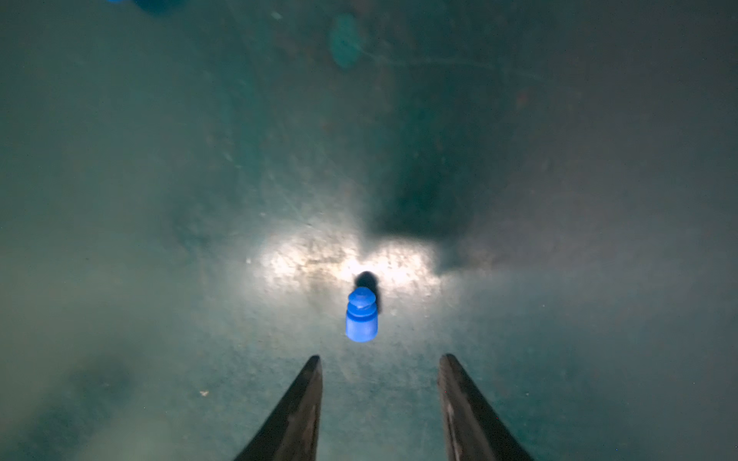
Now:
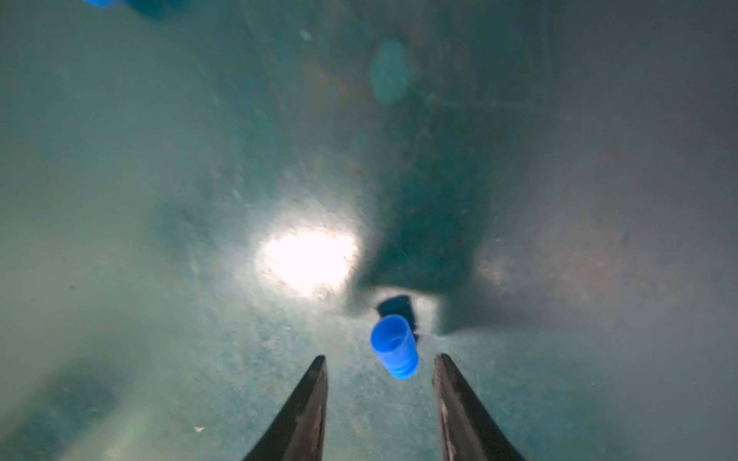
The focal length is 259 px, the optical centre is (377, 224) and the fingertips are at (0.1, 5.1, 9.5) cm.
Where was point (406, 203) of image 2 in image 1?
[368, 152]
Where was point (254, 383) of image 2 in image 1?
[252, 339]
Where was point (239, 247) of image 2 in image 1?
[234, 206]
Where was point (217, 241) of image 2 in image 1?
[214, 203]
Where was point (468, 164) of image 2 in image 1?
[415, 113]
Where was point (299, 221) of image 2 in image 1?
[282, 178]
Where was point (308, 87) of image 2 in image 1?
[281, 59]
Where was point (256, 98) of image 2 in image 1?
[240, 71]
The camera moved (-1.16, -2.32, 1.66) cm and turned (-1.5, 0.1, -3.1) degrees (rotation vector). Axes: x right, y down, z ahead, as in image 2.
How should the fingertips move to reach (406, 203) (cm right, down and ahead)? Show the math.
Match in image 1: (368, 152)
Lens distortion: small, but non-square pixels can throw off triangulation
Depth by eye ≈ 8.7 cm
Right of the camera = (x - centre x) * depth / focal length = (406 - 377) * 8.7 / 259 = 1.0 cm
Down from the camera = (y - centre y) * depth / focal length = (203 - 224) * 8.7 / 259 = -0.7 cm
Offset = (right, down, depth) - fingertips = (1.0, -0.7, 8.7) - (0.1, 5.1, 9.5) = (0.9, -5.8, -0.8) cm
Between the fingers? no
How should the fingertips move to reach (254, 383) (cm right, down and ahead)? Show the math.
Match in image 1: (252, 339)
Lens distortion: small
Without the rotation = (252, 339) rotated by (1.5, -0.1, 3.1) degrees = (247, 324)
Shift in y = 324 - 383 = -59 px
Pixels from centre = 324 - 224 = 100 px
Depth = (focal length * move down - pixels from centre * move ahead) / shift = (259 * (-2.32) - 100 * 1.66) / (-59) = (-600.88 - 166) / (-59) = -766.88 / (-59) = 13.0 cm
Right of the camera ≈ -6.2 cm
Down from the camera ≈ 7.5 cm
Offset = (right, down, depth) - fingertips = (-6.2, 7.5, 13.0) - (0.1, 5.1, 9.5) = (-6.3, 2.4, 3.5) cm
Between the fingers? no
